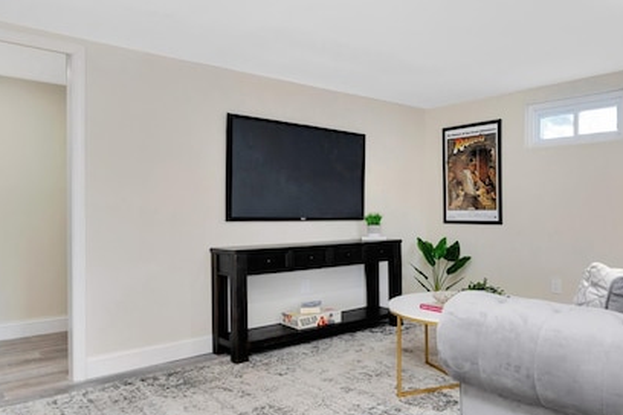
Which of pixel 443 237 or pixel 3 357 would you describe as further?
pixel 443 237

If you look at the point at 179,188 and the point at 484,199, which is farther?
the point at 484,199

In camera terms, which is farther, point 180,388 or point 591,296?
point 180,388

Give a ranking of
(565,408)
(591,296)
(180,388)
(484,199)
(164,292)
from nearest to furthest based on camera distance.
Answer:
(565,408) < (591,296) < (180,388) < (164,292) < (484,199)

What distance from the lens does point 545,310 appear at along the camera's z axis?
134cm

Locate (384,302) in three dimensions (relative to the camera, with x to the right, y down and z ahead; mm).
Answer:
(759, 984, 4993)

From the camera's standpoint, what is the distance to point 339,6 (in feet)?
9.00

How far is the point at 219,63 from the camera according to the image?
151 inches

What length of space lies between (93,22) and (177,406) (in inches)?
91.5

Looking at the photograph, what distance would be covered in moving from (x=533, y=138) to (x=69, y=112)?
153 inches

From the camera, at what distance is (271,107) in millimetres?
4227

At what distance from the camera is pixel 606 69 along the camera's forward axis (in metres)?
3.84

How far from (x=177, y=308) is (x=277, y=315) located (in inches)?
35.8

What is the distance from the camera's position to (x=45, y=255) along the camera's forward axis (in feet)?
15.1

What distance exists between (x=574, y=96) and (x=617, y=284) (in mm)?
3409

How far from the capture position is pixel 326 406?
2668 mm

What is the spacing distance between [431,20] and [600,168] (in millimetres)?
2200

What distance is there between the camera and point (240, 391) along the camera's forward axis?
294 centimetres

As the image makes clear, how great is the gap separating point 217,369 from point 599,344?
2706 millimetres

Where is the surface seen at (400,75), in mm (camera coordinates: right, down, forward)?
(782, -1146, 4161)

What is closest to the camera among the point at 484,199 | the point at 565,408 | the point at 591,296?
the point at 565,408

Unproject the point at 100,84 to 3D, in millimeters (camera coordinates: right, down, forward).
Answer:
(-1428, -836, 3376)

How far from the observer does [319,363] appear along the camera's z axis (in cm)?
343
